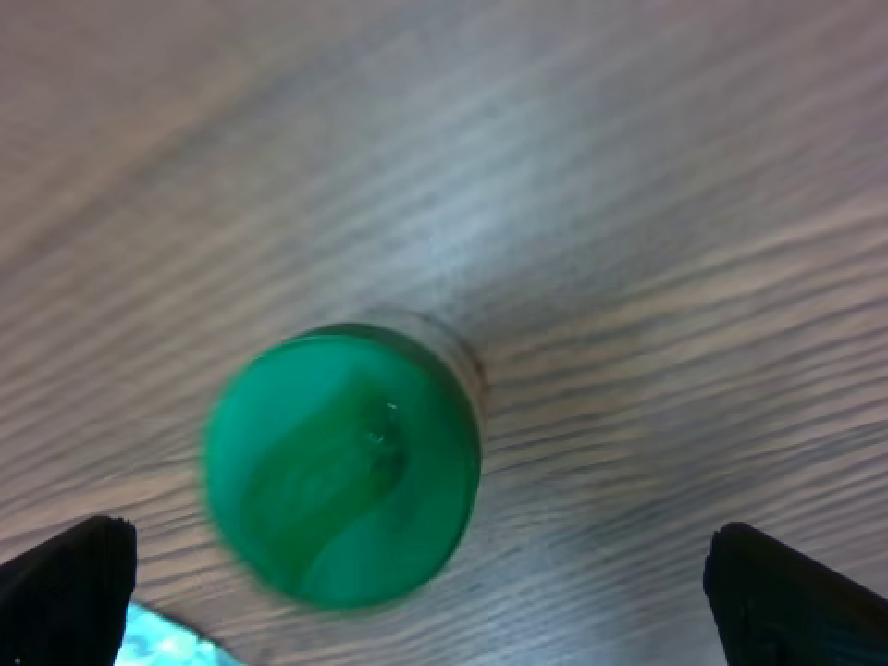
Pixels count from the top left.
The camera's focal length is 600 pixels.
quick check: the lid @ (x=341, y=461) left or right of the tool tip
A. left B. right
A. left
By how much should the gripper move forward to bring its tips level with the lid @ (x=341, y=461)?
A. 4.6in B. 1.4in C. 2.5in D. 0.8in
B. 1.4in
